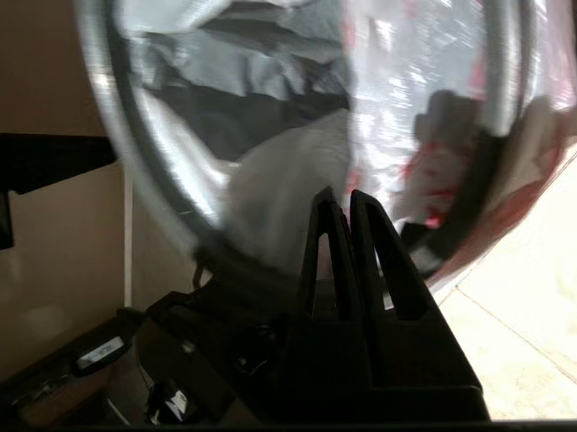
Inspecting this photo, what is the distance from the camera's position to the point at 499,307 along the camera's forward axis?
0.448 meters

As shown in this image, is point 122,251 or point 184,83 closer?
point 184,83

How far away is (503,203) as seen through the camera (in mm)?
128

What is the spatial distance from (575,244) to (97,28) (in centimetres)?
44.3

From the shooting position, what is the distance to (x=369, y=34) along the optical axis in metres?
0.152

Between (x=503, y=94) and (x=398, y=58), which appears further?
(x=398, y=58)

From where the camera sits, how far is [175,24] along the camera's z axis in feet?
0.743

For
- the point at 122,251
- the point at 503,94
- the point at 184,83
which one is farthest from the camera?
the point at 122,251

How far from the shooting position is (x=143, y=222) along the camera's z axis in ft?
3.303

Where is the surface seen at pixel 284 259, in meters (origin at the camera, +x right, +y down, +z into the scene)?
(-0.002, 0.026, 0.229)

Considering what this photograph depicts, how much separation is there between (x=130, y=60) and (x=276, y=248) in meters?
0.144

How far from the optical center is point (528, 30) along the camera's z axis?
107 millimetres

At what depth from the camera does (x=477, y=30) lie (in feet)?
0.399

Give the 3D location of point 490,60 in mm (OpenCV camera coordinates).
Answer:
(63, -48, 116)

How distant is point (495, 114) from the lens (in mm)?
117

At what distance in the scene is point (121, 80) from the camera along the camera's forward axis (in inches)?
9.69

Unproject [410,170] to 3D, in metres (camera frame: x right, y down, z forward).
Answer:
(0.050, -0.019, 0.156)

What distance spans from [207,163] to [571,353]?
1.451 ft

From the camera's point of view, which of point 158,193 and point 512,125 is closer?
point 512,125

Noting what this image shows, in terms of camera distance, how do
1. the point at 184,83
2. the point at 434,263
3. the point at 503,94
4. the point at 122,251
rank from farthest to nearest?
the point at 122,251 > the point at 184,83 > the point at 434,263 > the point at 503,94

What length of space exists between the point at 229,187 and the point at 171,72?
3.05 inches

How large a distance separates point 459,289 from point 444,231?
0.380m
